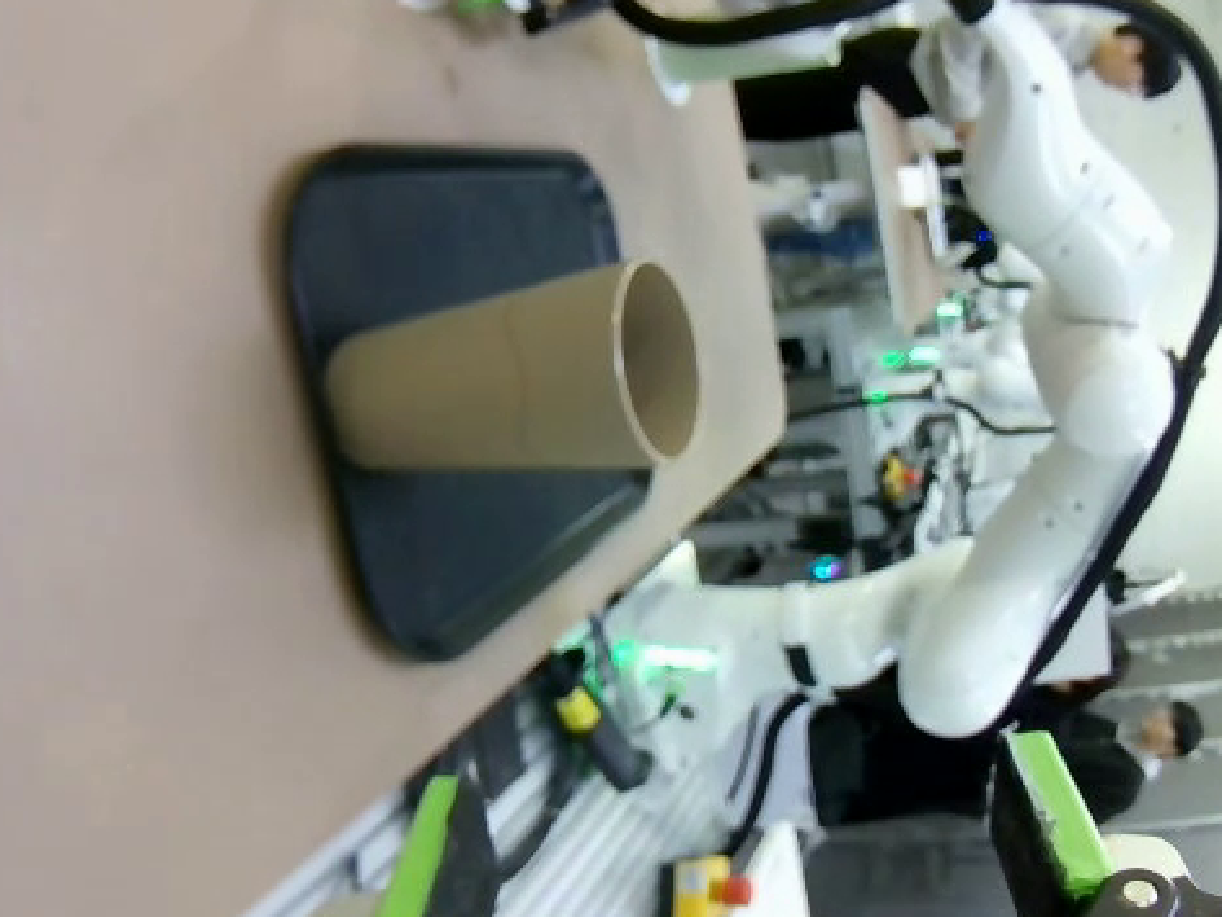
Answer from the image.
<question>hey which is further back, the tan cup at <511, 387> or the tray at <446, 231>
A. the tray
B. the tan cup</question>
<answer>A</answer>
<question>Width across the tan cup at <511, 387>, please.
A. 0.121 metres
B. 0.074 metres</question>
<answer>B</answer>
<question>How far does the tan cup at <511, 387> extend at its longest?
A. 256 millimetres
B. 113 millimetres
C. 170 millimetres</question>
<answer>C</answer>
